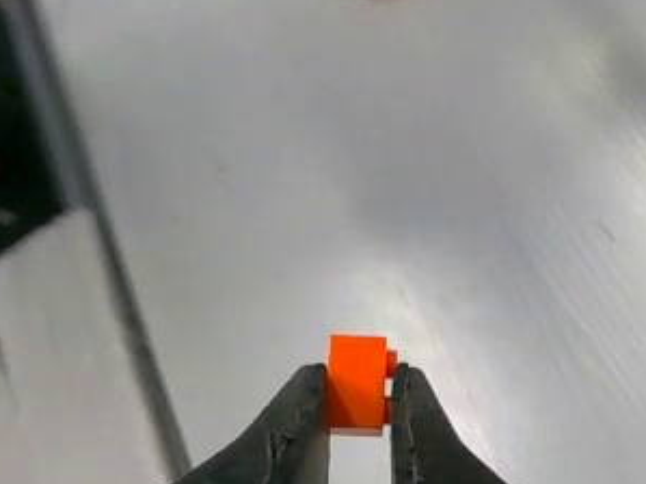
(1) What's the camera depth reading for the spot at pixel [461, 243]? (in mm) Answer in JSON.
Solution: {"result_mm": 422}
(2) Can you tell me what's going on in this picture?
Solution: A dark two-fingered gripper is holding a small orange toy brick near the bottom of the view. Behind it is a broad, shiny grey surface with soft reflections. On the left there is a dark strip, a pale panel and a very dark area.
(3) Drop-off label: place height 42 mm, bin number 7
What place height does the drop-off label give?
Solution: 42 mm
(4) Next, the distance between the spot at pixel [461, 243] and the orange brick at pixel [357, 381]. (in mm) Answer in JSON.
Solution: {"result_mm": 287}
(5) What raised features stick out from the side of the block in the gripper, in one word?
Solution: Studs
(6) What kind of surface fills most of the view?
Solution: A smooth, shiny grey surface
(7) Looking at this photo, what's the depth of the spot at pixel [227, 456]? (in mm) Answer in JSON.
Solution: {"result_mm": 101}
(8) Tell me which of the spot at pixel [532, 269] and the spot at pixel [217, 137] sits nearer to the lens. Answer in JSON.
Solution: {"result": "spot at pixel [532, 269]"}
